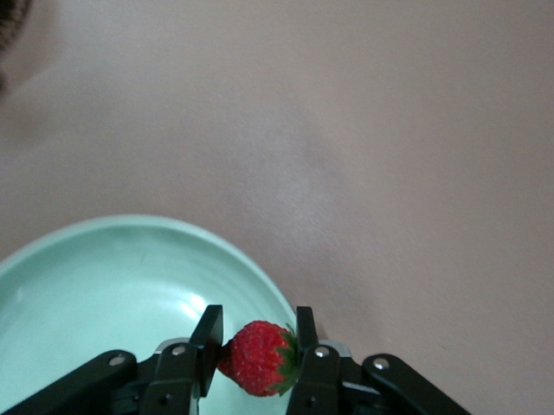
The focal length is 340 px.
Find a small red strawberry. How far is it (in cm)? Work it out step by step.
Position in the image: (258, 358)
Endpoints: (252, 393), (269, 323)
Size in pixels = sqrt((269 - 252)^2 + (393 - 323)^2) = 72 px
Real size: about 2.7 cm
Depth = focal length * real size / size in pixels = 340 * 2.7 / 72 = 12.8 cm
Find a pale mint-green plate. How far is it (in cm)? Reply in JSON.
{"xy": [127, 283], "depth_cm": 19.7}
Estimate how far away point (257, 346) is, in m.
0.133
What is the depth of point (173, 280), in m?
0.194
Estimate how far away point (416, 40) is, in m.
0.223
